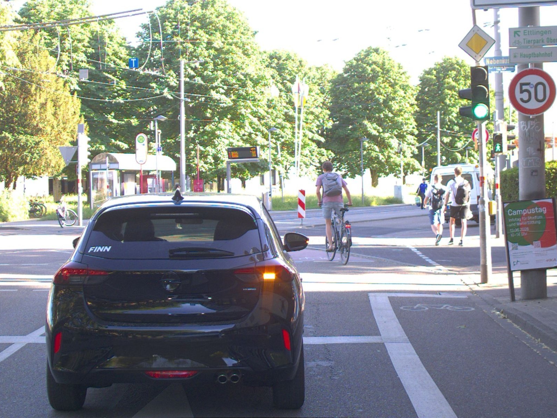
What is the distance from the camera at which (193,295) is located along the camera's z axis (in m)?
7.21

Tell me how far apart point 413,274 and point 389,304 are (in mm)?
5066

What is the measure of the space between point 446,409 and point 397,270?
42.2ft

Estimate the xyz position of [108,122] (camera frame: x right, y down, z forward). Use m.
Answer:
(-10.63, -5.41, 74.59)

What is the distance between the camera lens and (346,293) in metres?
16.8

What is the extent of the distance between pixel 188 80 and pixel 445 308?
5681 centimetres

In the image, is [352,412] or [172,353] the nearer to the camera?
[172,353]

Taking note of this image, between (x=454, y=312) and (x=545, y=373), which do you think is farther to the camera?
(x=454, y=312)

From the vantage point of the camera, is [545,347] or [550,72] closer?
[545,347]

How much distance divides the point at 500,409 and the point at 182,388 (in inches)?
88.4

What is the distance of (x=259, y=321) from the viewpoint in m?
7.14

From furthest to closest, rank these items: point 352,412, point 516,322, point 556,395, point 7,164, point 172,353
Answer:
1. point 7,164
2. point 516,322
3. point 556,395
4. point 352,412
5. point 172,353

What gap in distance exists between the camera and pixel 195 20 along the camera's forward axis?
2809 inches

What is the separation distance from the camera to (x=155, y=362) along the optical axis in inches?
282

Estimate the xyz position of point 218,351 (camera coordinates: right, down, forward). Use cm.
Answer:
(-36, 85, 720)

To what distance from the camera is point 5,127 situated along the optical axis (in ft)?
202

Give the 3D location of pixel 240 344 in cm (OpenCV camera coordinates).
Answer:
(-23, 82, 722)

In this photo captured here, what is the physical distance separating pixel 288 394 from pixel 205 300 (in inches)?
30.9

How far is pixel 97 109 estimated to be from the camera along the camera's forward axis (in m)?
72.3

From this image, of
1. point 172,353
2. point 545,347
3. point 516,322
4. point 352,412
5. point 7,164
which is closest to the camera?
point 172,353

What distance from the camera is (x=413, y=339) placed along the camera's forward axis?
460 inches

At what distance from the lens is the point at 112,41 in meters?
73.2

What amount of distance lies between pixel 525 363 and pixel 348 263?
12.4 metres
